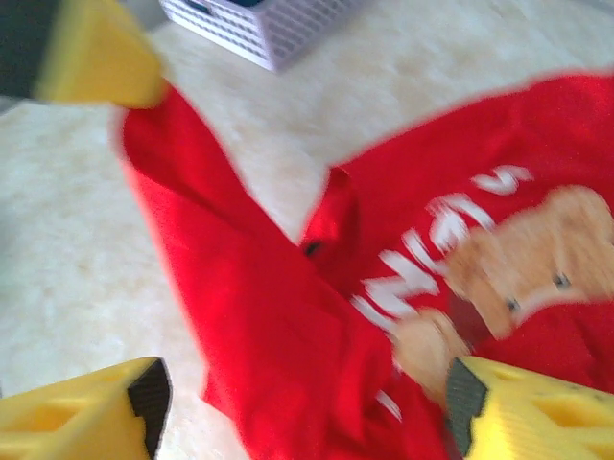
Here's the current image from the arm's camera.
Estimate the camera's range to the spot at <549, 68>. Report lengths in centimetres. 38.6cm
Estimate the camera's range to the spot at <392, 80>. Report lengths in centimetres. 41.6cm
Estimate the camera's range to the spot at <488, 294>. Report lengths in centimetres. 27.0cm
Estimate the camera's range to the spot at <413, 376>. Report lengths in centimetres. 21.6cm
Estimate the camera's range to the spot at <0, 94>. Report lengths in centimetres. 11.1cm
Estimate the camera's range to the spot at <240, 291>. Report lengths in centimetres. 16.9cm
